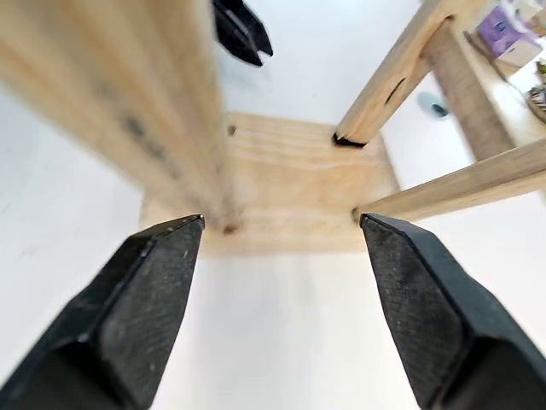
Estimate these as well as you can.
What's the distance to the spot at pixel (5,210) from the camera position in inches?
Answer:
Estimated at 7.3 inches.
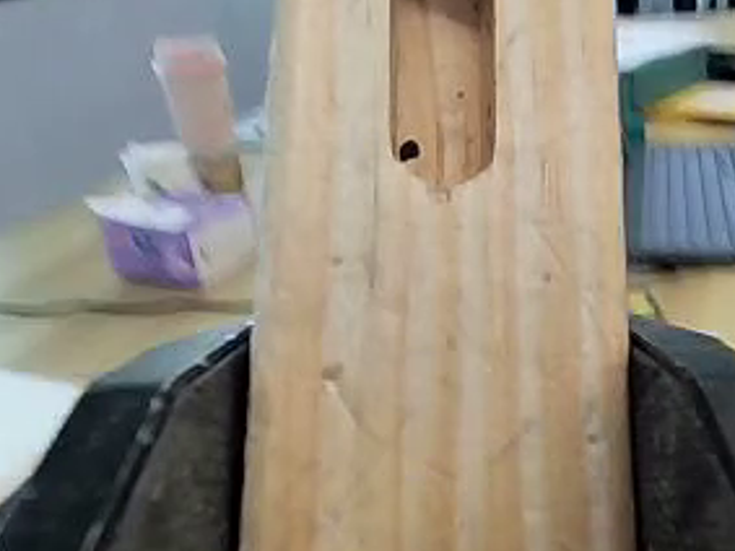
What's the distance to the spot at pixel (499,534) from the camera position in inches?
Answer:
Estimated at 3.0 inches.
